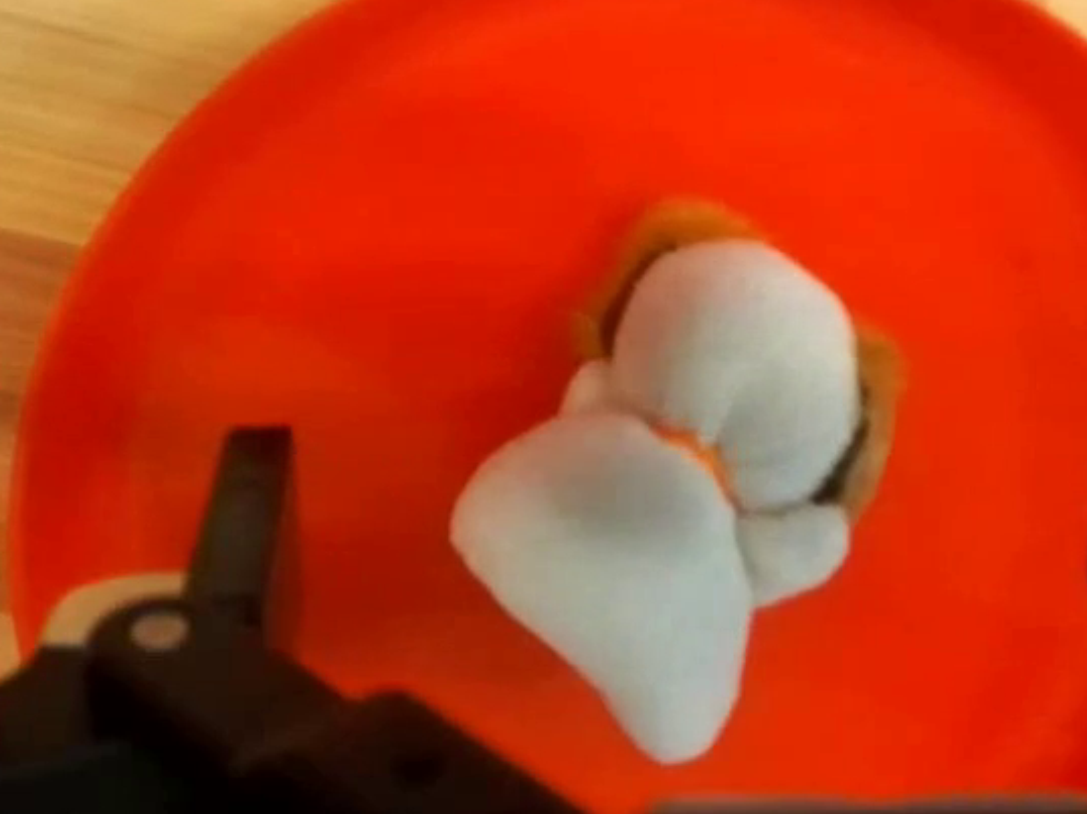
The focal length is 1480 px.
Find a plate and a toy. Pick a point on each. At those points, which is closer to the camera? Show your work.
Plate: pixel (334, 207), depth: about 21.6 cm
Toy: pixel (605, 564), depth: about 18.9 cm
Compare the depths: 18.9 < 21.6
Closer: toy
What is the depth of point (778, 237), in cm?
22.1
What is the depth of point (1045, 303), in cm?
22.4
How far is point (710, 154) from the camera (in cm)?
21.6
